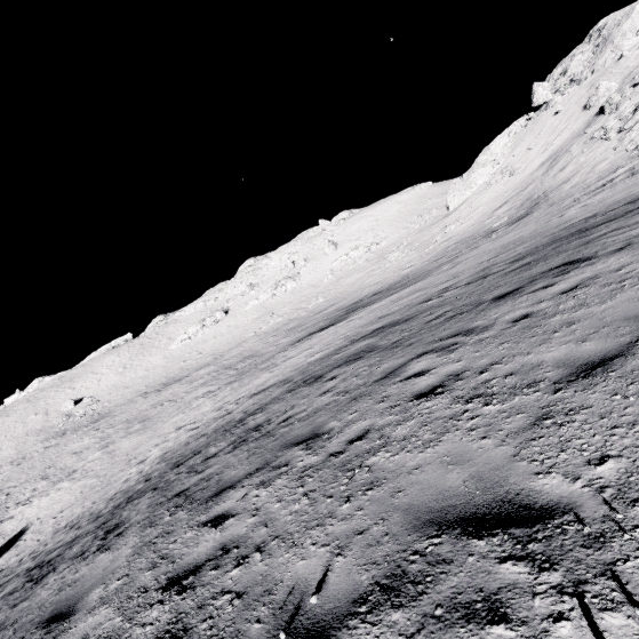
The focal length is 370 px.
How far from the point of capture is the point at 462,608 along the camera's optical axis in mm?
2169

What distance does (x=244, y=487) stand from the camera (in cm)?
577

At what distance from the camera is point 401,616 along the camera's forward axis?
2.29m

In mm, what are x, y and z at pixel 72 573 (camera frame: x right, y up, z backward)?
(-4755, -4894, -6849)

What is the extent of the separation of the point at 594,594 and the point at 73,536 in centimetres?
1564

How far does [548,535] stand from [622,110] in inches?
1769

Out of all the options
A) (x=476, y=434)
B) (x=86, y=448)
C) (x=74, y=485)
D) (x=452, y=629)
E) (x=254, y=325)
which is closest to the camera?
(x=452, y=629)

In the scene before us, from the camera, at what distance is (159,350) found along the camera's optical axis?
227ft

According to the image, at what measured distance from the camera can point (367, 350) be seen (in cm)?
1187

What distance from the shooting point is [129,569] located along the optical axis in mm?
4997

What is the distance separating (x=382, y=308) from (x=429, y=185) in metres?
64.6

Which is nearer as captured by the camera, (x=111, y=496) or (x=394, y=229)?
(x=111, y=496)

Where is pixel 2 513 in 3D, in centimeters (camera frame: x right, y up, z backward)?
(-2721, -1673, -3079)

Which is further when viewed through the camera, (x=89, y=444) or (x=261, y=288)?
(x=261, y=288)

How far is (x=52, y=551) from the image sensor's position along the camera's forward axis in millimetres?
12548

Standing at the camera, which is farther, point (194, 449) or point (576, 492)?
point (194, 449)

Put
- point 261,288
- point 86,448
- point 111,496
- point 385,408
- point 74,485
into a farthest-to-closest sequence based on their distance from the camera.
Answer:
1. point 261,288
2. point 86,448
3. point 74,485
4. point 111,496
5. point 385,408

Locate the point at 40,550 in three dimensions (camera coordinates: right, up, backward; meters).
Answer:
(-12.85, -10.66, -16.43)

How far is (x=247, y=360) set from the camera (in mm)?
38328

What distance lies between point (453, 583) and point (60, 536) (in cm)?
2038

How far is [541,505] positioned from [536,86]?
2650 inches

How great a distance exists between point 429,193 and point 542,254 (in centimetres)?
6335

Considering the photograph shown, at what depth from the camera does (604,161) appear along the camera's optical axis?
97.4ft
